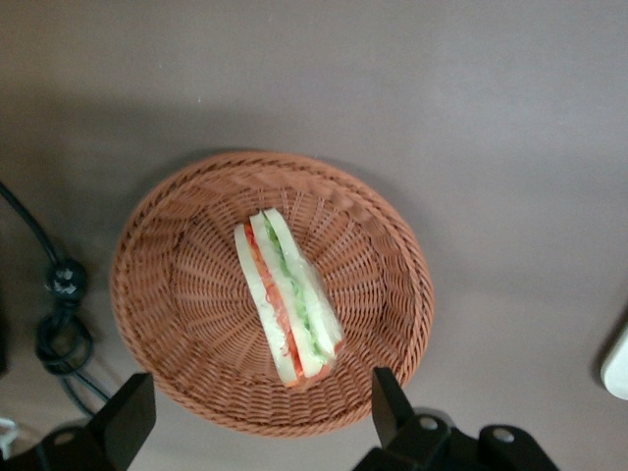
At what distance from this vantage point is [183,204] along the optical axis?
1.096 ft

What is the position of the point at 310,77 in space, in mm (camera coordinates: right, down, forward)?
(-5, -139, 323)

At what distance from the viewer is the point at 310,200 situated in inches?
13.70

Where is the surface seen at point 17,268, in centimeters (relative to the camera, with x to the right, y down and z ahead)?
(-32.0, 3.0, 40.5)

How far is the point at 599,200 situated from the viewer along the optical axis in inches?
13.62

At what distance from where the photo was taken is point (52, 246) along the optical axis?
1.284ft

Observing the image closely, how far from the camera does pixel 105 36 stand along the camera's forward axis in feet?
1.053

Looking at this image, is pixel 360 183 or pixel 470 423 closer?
pixel 360 183

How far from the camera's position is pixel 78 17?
0.317 metres

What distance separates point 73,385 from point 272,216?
1.125ft

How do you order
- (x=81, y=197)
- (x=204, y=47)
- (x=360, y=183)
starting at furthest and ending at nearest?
(x=81, y=197)
(x=204, y=47)
(x=360, y=183)

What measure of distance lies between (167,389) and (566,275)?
1.353ft

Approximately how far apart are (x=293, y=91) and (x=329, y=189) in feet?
0.305

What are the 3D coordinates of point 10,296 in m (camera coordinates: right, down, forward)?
(-0.339, 0.063, 0.419)

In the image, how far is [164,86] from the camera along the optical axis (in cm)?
33.2

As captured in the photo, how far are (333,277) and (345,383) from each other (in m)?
0.118

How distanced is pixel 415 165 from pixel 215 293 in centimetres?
23.1

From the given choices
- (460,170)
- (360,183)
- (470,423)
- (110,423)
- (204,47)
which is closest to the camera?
(110,423)

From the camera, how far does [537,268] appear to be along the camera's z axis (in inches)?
14.66

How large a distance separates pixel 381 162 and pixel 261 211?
0.386 ft

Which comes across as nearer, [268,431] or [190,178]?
[190,178]

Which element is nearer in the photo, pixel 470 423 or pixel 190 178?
pixel 190 178

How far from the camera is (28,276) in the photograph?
0.407m
